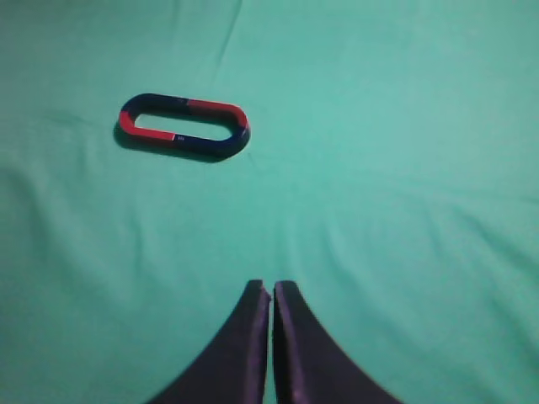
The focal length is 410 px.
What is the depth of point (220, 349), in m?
0.078
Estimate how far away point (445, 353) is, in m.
0.373
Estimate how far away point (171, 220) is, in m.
0.439
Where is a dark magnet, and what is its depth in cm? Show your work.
Position in the image: (211, 143)
Edge pixels: (119, 116), (249, 134)
Apparent span = √((249 - 119)² + (134 - 116)²) = 131 px
True span ≈ 15.4 cm
Distance = focal length · true span / apparent span = 410 · 15.4 / 131 = 48.2 cm
